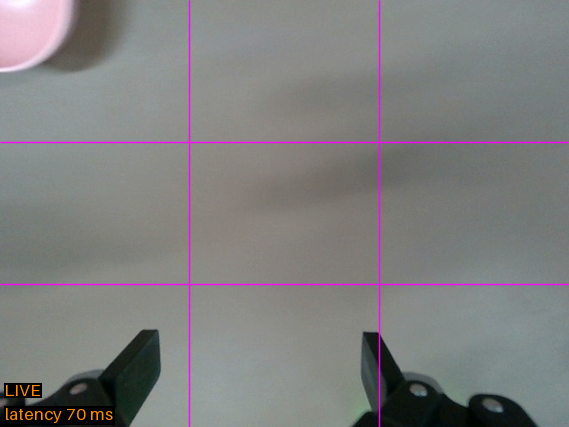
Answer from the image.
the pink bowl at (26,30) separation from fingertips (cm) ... 33.6
